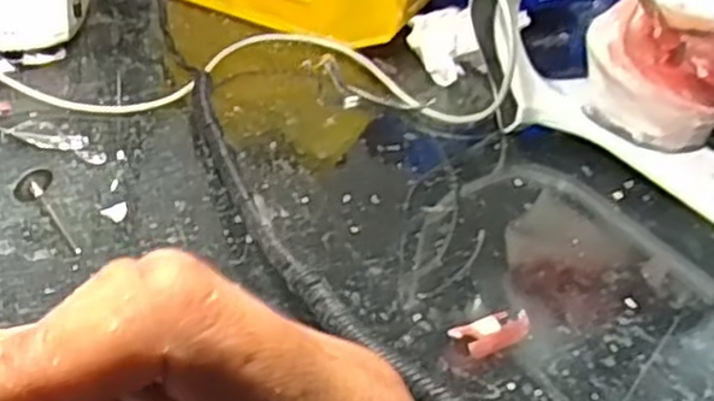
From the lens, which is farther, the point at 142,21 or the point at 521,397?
the point at 142,21

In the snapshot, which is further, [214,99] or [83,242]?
[214,99]

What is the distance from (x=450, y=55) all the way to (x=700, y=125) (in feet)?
0.501

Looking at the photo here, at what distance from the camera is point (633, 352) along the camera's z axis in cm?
38.9

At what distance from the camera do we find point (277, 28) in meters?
0.597

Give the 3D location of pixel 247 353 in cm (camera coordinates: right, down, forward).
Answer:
(-1.8, 2.4, 13.2)

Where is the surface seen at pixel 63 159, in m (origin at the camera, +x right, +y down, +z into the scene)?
(-0.151, -0.022, 0.416)

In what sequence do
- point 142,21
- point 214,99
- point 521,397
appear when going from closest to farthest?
1. point 521,397
2. point 214,99
3. point 142,21

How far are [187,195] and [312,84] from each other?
0.165m

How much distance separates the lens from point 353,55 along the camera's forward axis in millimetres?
563

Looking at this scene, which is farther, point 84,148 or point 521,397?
point 84,148

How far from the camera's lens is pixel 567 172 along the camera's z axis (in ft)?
1.701

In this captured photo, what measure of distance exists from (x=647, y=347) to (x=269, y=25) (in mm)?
334

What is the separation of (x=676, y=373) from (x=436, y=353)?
4.07 inches

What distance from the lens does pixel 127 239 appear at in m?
0.377

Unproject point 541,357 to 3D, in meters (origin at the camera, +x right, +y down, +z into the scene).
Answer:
(0.075, 0.067, 0.371)

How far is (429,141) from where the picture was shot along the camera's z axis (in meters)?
0.518

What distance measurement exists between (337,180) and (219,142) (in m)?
0.066

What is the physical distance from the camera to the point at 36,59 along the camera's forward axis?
496 millimetres

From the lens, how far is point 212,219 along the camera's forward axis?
0.405 meters

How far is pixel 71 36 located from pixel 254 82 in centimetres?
11.7

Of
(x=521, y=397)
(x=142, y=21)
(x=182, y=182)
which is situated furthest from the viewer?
(x=142, y=21)

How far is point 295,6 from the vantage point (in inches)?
23.01
